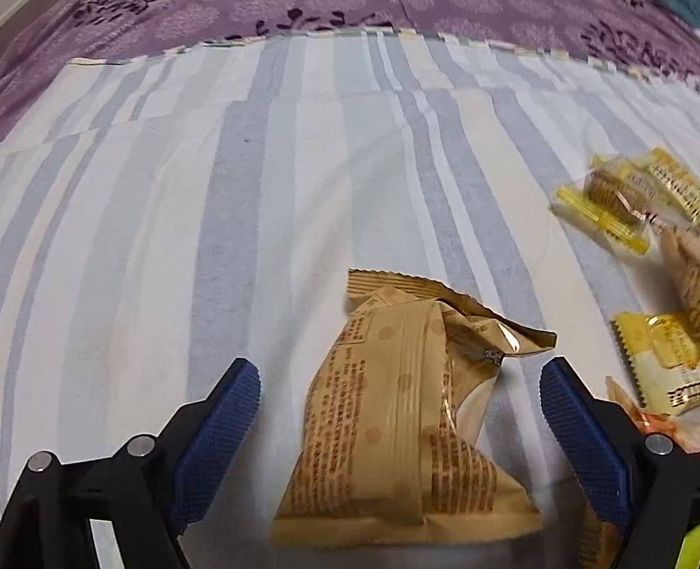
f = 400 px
Question: Which sits closer to the camera, the surface at (487, 13) or the surface at (334, 563), in this frame? Tell me briefly.
Answer: That's the surface at (334, 563).

Question: Quick one: the surface at (480, 282) nearer the lens than the surface at (445, 189)?
Answer: Yep

Question: Do you think the surface at (571, 341) or the surface at (573, 391) is closer to the camera? Tell me briefly.
Answer: That's the surface at (573, 391).

